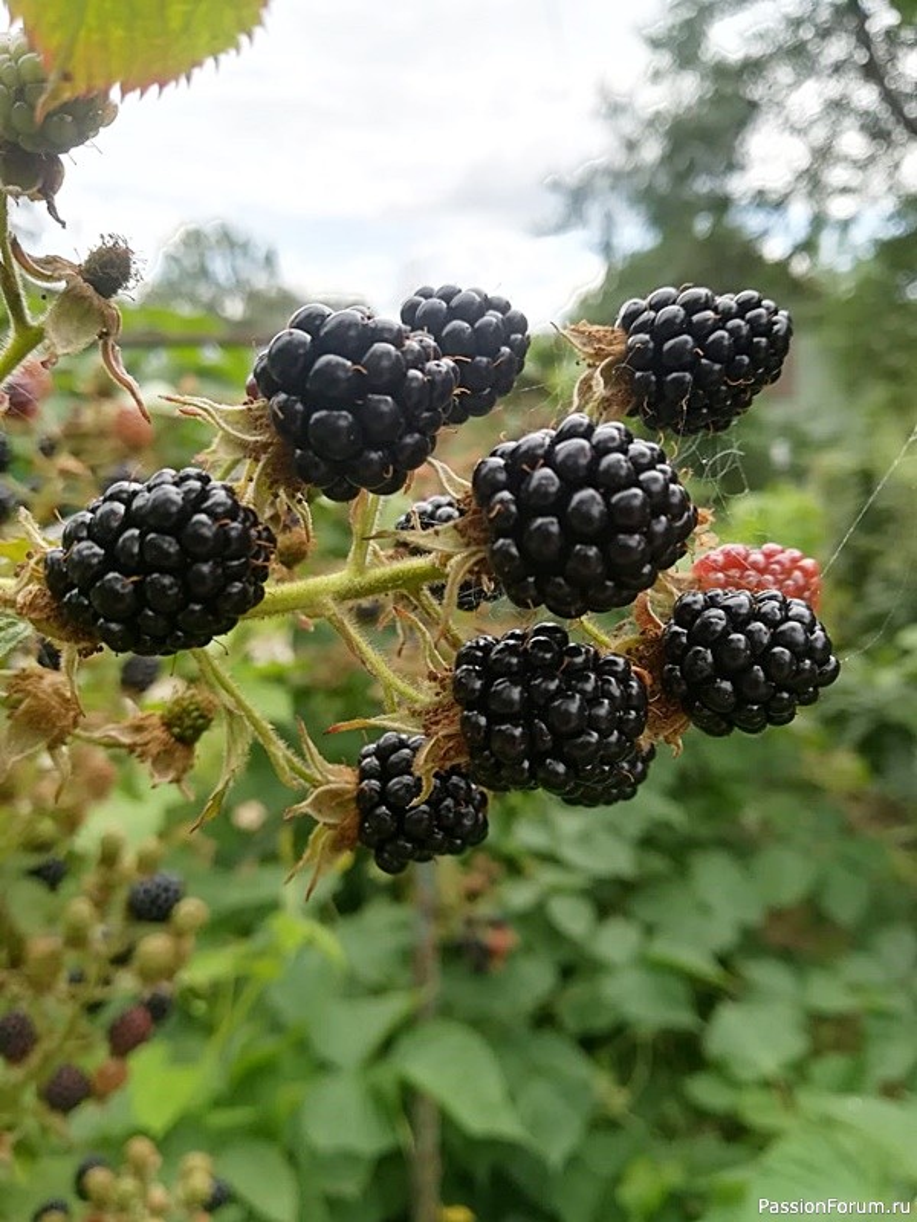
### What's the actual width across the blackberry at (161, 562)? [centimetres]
1.8

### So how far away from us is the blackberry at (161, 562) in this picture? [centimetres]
17.2

